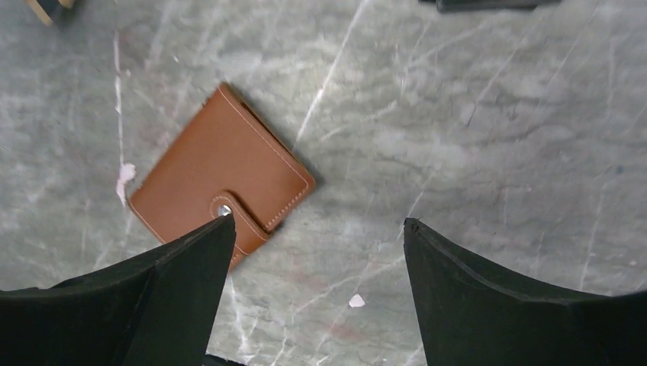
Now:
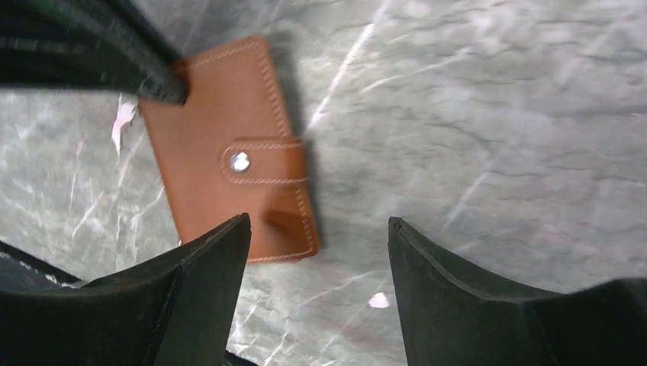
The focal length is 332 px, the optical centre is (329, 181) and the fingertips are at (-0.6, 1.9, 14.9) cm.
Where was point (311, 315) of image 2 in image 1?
[304, 320]
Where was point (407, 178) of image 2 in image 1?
[364, 202]
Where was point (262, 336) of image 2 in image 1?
[265, 345]
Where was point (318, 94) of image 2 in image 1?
[288, 144]
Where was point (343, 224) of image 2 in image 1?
[320, 243]
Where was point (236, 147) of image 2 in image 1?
[222, 198]
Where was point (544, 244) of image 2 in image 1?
[472, 240]
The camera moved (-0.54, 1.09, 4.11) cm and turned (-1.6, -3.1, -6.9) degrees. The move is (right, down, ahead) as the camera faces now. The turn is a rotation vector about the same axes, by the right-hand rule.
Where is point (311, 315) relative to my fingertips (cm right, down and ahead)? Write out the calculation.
In image 1: (304, 320)
Lens distortion: small
Without the rotation = (304, 320) rotated by (1.6, 3.1, 6.9) degrees = (306, 306)
Disparity in y = 306 - 315 = -9 px, too small to triangulate
Estimated depth: about 18.0 cm
Right of the camera = (x - centre x) * depth / focal length = (311 - 329) * 18.0 / 332 = -1.0 cm
Down from the camera = (y - centre y) * depth / focal length = (315 - 181) * 18.0 / 332 = 7.3 cm
Offset = (right, down, depth) - fingertips = (-1.0, 7.3, 18.0) - (-0.6, 1.9, 14.9) = (-0.4, 5.4, 3.1) cm
If I closed now, would that point be between the fingertips? no
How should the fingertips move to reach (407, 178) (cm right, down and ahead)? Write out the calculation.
In image 1: (364, 202)
Lens distortion: small
Without the rotation = (364, 202) rotated by (1.6, 3.1, 6.9) degrees = (380, 198)
Disparity in x = 380 - 407 = -27 px
Pixels from centre = 380 - 329 = 51 px
Depth = (focal length * move right - pixels from centre * move ahead) / disparity = (332 * (-0.54) - 51 * 4.11) / (-27) = (-179.28 - 209.61) / (-27) = -388.89 / (-27) = 14.4 cm
Right of the camera = (x - centre x) * depth / focal length = (407 - 329) * 14.4 / 332 = 3.4 cm
Down from the camera = (y - centre y) * depth / focal length = (178 - 181) * 14.4 / 332 = -0.1 cm
Offset = (right, down, depth) - fingertips = (3.4, -0.1, 14.4) - (-0.6, 1.9, 14.9) = (4.0, -2.0, -0.5) cm
If I closed now, would that point be between the fingertips? maybe
